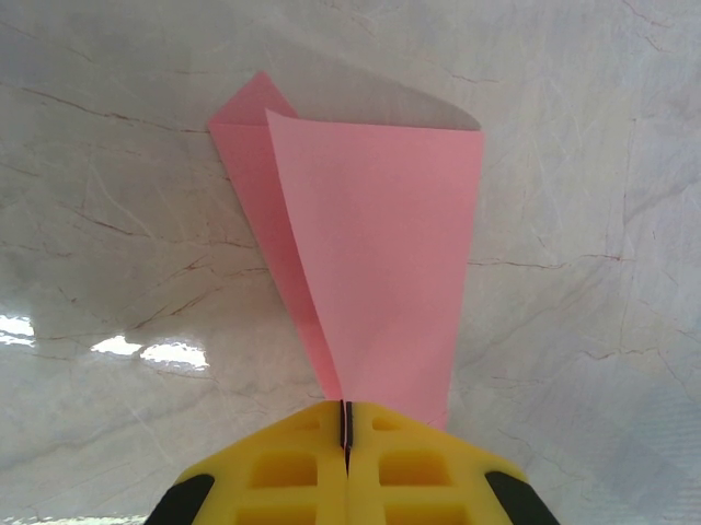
Input: How far is the pink paper at column 372, row 230 from me, looking through this camera?
Output: It's 12.1 cm away.
Input: Can you estimate how far point column 325, row 324 is from point column 195, row 431?
Output: I get 4.7 cm.
Input: Estimate the camera's range to point column 79, row 508.
Output: Estimated at 11.2 cm.
Input: Is point column 52, row 377 more in the foreground than point column 673, row 158?
Output: Yep.
Input: Distance between the pink paper at column 372, row 230 and point column 467, row 458 please
Output: The distance is about 6.8 cm.
Input: What's the distance to point column 325, row 324 from the camera position?
Output: Roughly 12.5 cm.
Input: Need depth of point column 195, row 431 from the camera.
Output: Roughly 11.9 cm from the viewpoint.
